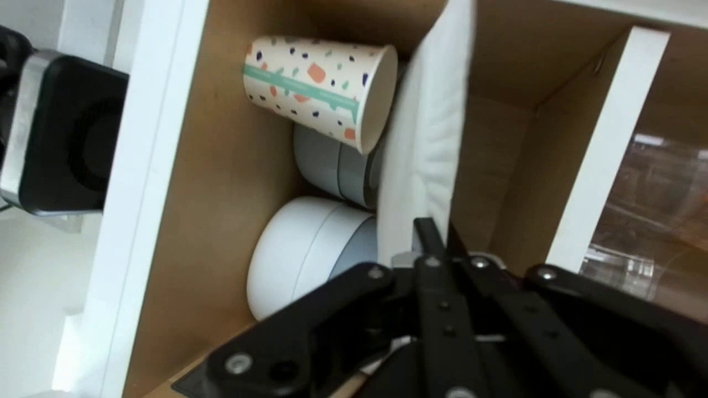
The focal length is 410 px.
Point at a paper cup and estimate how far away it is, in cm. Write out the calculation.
Location: (323, 82)
Endpoints: (315, 129), (323, 40)
Size in pixels = √((323 - 315)² + (129 - 40)²) = 89 px
Real size ≈ 7.0 cm
Distance = focal length · real size / size in pixels = 410 · 7.0 / 89 = 32.2 cm
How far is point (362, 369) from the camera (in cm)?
11.6
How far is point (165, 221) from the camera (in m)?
0.300
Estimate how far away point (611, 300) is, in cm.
10.7
